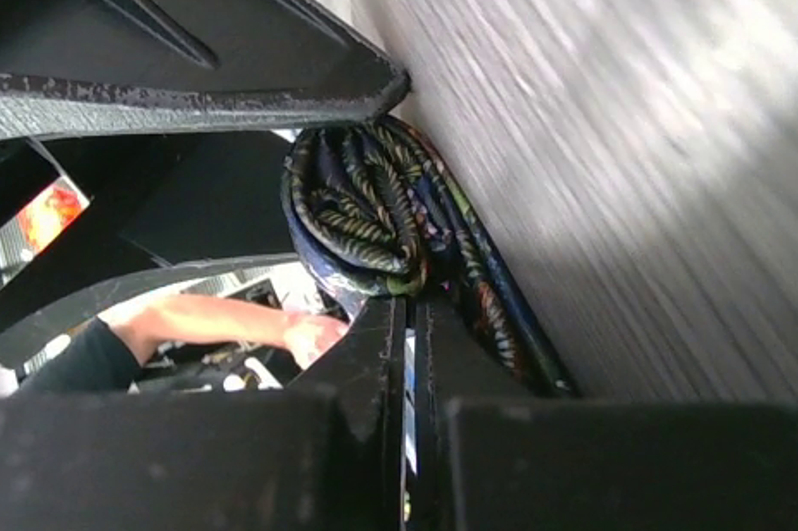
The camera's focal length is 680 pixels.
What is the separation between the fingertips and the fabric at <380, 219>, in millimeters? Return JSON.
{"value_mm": 25}
